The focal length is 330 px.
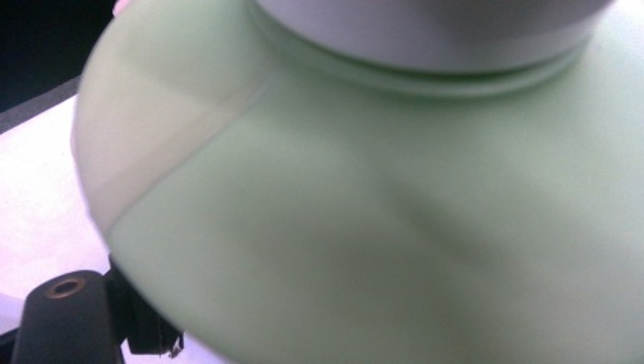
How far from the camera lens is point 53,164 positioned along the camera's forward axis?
12.84 inches

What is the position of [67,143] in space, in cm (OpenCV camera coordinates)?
(-26.5, -4.0, 34.2)

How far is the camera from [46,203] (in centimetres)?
30.2

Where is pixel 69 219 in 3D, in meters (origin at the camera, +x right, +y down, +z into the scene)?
(-0.228, 0.034, 0.295)

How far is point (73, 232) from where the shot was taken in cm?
28.8

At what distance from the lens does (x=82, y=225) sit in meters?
0.29

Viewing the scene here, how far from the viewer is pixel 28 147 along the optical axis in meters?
0.34

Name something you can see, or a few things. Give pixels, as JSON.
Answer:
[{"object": "pale green plastic pump bottle", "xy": [365, 228]}]

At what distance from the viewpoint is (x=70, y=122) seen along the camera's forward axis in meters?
0.36

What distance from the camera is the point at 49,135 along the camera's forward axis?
34.6 centimetres

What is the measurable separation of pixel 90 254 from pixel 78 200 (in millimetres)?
60

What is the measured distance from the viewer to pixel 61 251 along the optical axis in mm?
279
